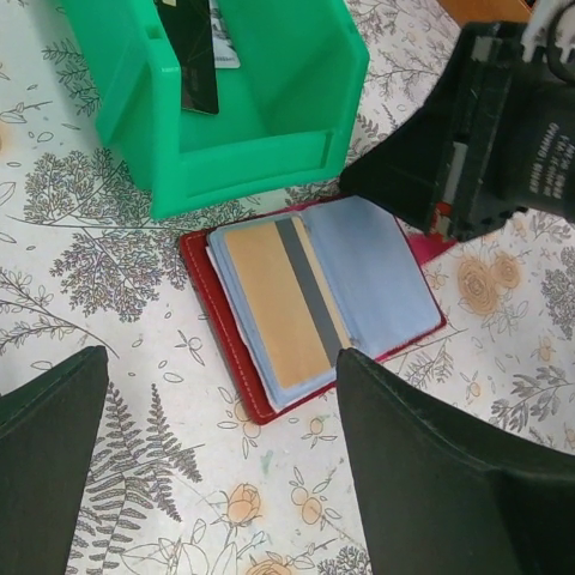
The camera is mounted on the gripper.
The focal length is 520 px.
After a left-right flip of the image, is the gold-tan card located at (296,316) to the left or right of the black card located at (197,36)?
Left
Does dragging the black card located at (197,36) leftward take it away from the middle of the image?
Yes
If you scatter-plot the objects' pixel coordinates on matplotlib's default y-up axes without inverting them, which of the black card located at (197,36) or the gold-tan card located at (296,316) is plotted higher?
The gold-tan card
